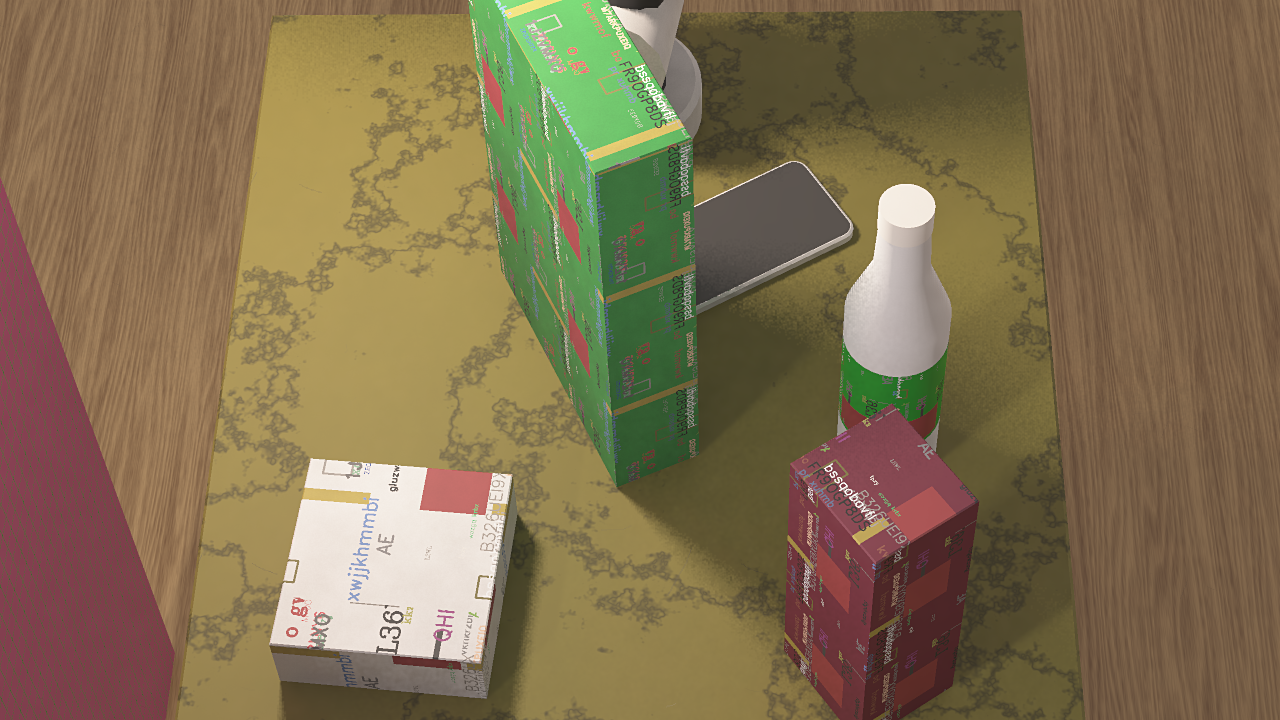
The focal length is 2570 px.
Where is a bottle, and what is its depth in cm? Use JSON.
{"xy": [897, 321], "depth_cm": 141.1}
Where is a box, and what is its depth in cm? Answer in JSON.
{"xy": [395, 578], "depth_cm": 145.9}
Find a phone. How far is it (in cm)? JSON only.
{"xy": [763, 231], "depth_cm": 164.0}
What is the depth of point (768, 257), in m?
1.628
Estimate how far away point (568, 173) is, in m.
1.355
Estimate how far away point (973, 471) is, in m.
1.540
